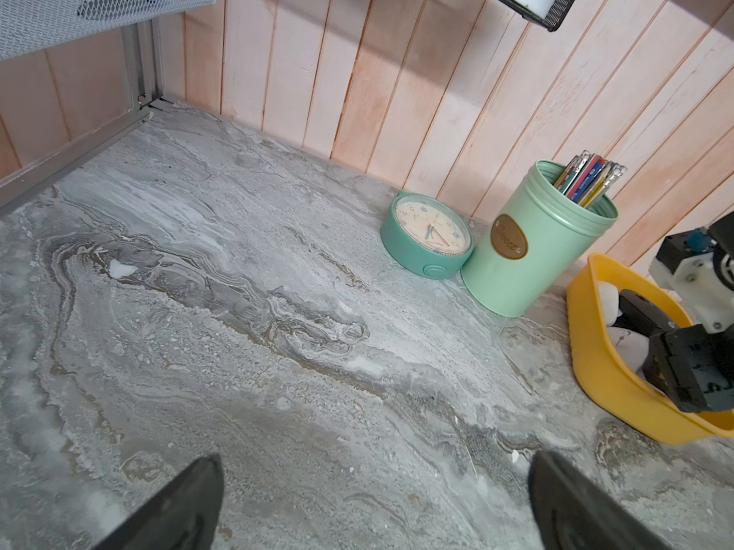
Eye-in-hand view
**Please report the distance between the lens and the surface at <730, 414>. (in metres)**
approximately 0.332 m

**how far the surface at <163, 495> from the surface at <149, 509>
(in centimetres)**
approximately 0.4 cm

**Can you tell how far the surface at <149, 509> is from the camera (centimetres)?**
approximately 7.2 cm

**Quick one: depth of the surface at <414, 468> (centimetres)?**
approximately 25.5 cm

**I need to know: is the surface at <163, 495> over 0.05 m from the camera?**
yes

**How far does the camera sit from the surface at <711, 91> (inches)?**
approximately 17.4 in

